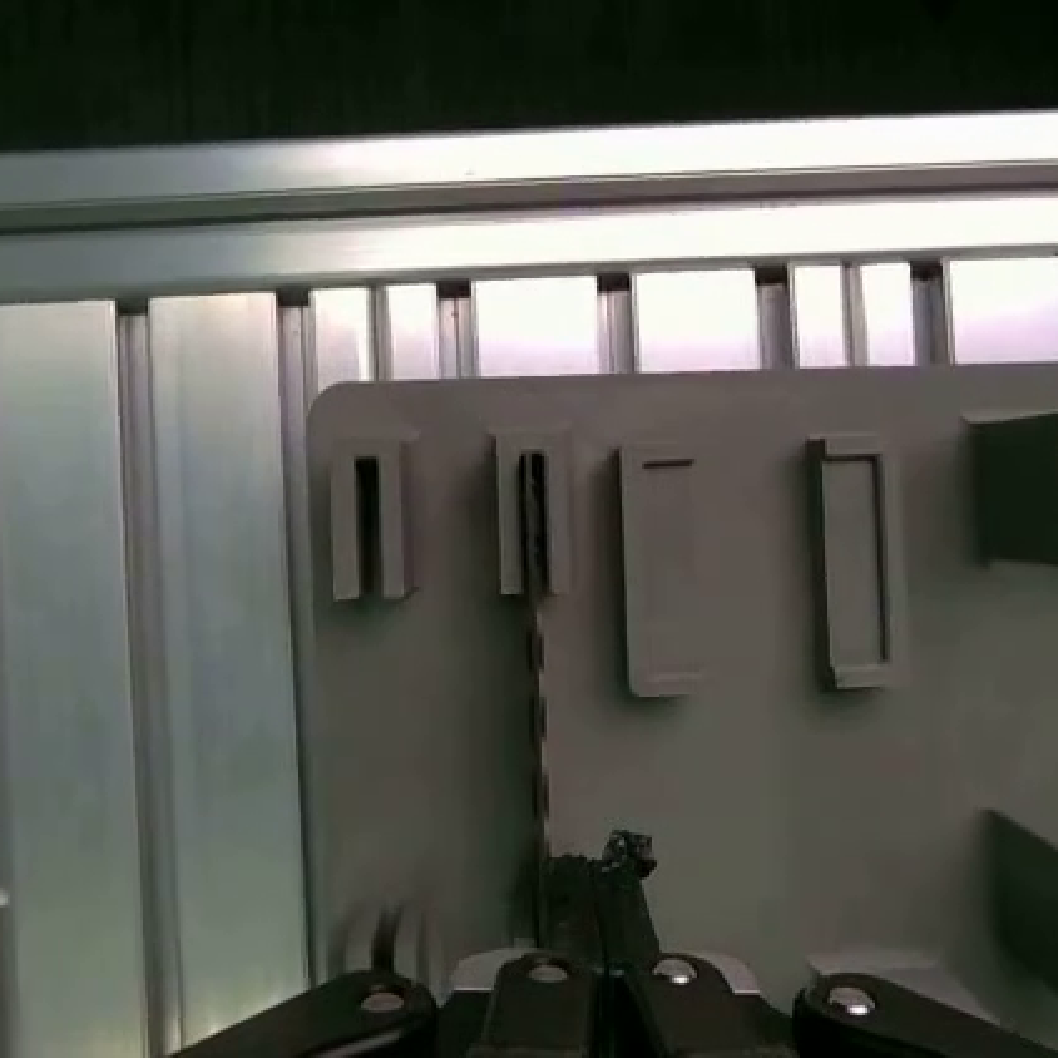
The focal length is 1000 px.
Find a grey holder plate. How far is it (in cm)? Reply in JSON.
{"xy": [806, 688], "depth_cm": 23.9}
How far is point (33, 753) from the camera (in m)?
0.239
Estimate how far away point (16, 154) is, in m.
0.241
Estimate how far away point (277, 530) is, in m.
0.242
